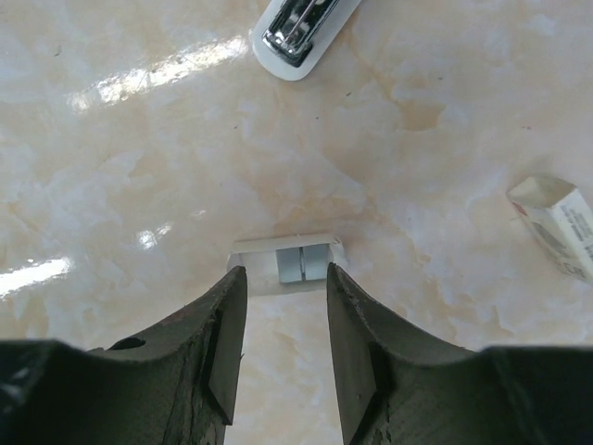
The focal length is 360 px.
> Is the small white box @ (550, 204) found on the right side of the jaws from the camera's view? Answer in JSON.
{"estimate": true}
> How far ahead along the tool axis is the small white box @ (550, 204) from the TCP, in centimetres? Answer in JSON.
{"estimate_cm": 3.1}
